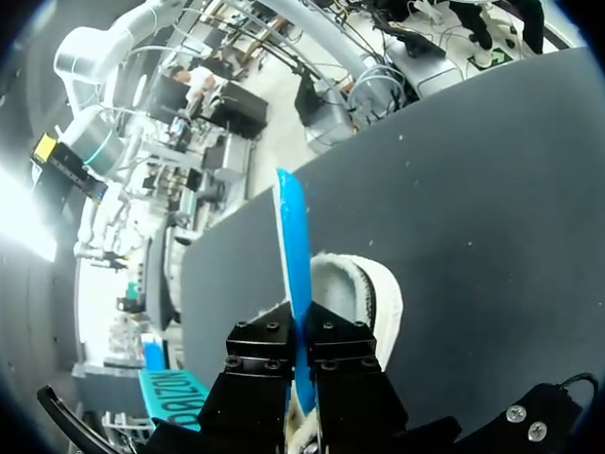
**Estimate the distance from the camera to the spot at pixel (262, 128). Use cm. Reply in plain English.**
The scene depth at the spot at pixel (262, 128) is 200.5 cm.

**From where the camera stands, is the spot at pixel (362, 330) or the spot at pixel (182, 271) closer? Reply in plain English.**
Of the spot at pixel (362, 330) and the spot at pixel (182, 271), the camera is closer to the spot at pixel (362, 330).

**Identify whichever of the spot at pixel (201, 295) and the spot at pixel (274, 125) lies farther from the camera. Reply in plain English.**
When the spot at pixel (201, 295) and the spot at pixel (274, 125) are compared by camera distance, the farther is the spot at pixel (274, 125).

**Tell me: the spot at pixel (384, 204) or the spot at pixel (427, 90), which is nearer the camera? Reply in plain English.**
For the spot at pixel (384, 204) versus the spot at pixel (427, 90), closer to the camera is the spot at pixel (384, 204).

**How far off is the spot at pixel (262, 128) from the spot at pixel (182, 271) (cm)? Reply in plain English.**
From the spot at pixel (182, 271) to the spot at pixel (262, 128) it is 179.8 cm.

